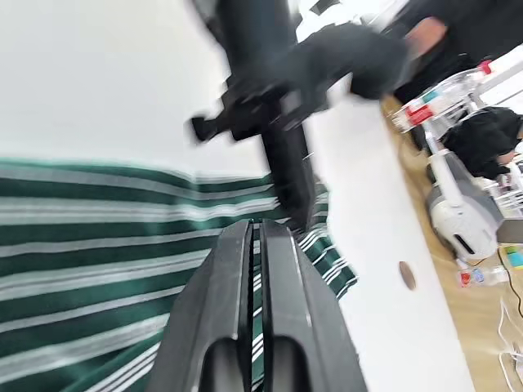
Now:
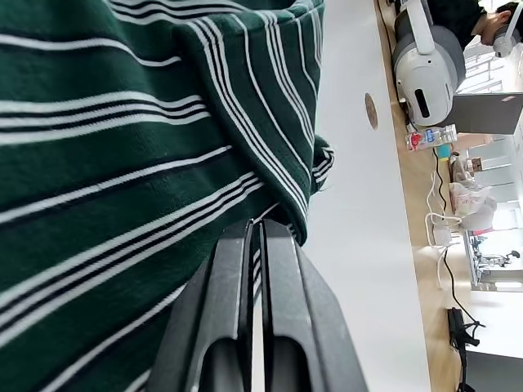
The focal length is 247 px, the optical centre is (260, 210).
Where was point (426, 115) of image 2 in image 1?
[472, 252]
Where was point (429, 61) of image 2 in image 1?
[460, 213]
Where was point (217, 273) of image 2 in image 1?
on the gripper
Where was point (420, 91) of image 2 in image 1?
[458, 235]
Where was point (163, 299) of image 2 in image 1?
out of view
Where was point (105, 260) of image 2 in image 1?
out of view
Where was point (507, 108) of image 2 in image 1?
out of view
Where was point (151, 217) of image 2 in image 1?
out of view
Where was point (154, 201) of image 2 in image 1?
out of view
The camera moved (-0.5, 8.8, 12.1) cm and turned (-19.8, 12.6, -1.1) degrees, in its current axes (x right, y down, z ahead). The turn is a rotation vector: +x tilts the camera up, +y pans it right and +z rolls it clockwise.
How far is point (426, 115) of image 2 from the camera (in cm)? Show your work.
Match in image 1: (472, 252)
Lens distortion: small
With the camera's turn undone = (472, 252) rotated by (19.8, -12.6, 1.1) degrees = (391, 169)
Parallax in y = 169 - 115 = 54 px
Pixels from centre = 169 - 210 = -41 px
Depth = (focal length * move down - pixels from centre * move ahead) / parallax = (247 * 8.8 - (-41) * 12.1) / 54 = (2173.6 - (-496.1)) / 54 = 2669.7 / 54 = 49.4 cm
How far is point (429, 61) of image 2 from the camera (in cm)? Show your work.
Match in image 1: (460, 213)
Lens distortion: small
With the camera's turn undone = (460, 213) rotated by (19.8, -12.6, 1.1) degrees = (390, 133)
Parallax in y = 133 - 61 = 72 px
Pixels from centre = 133 - 210 = -77 px
Depth = (focal length * move down - pixels from centre * move ahead) / parallax = (247 * 8.8 - (-77) * 12.1) / 72 = (2173.6 - (-931.7)) / 72 = 3105.3 / 72 = 43.1 cm
